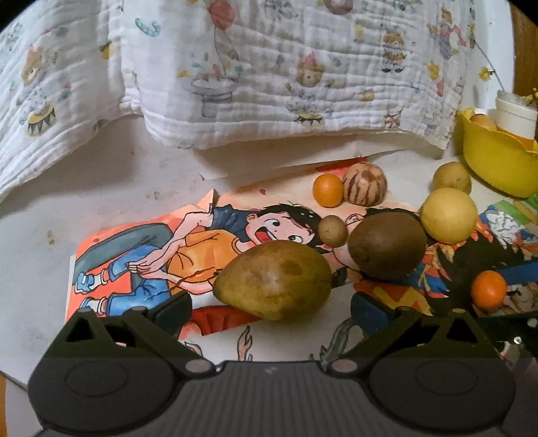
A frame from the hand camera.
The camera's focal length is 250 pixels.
Input: Identify the smaller object in real life: the orange located at (328,188) or the brown fruit located at (387,243).
[A] the orange [B] the brown fruit
Output: A
Input: does moving the printed white cloth located at (212,73) to the orange located at (328,188) mean bringing it closer to the camera or farther from the camera?
[A] closer [B] farther
Output: B
Input: To bring the printed white cloth located at (212,73) to the orange located at (328,188), is the motion to the right or to the left in the image?
[A] right [B] left
Output: A
Input: Against the printed white cloth located at (212,73), is the brown fruit located at (387,243) positioned right or left in this shot?
[A] left [B] right
Output: B
Input: If the brown fruit located at (387,243) were slid to the printed white cloth located at (212,73), which way would it move in the image, down or up?
[A] up [B] down
Output: A
Input: Toward the printed white cloth located at (212,73), does the orange located at (328,188) need to move up or down in the image?
[A] down [B] up
Output: B
Input: hey, quick one: if someone slid the brown fruit located at (387,243) over to the orange located at (328,188), would it be getting closer to the camera or farther from it?
[A] closer [B] farther
Output: B
